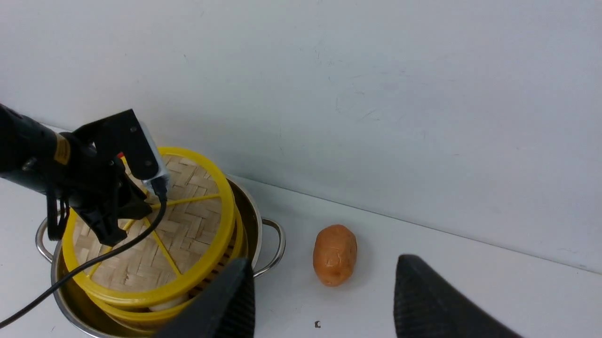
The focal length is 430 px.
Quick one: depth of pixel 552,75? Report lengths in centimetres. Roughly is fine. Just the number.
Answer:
42
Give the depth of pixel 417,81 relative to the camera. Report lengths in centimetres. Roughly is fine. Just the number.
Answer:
48
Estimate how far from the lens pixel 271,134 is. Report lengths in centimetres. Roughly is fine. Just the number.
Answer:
64
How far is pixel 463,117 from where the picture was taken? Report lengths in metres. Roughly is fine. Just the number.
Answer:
0.50
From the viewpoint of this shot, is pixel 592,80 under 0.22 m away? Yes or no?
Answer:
no
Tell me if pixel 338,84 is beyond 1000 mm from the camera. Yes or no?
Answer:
no
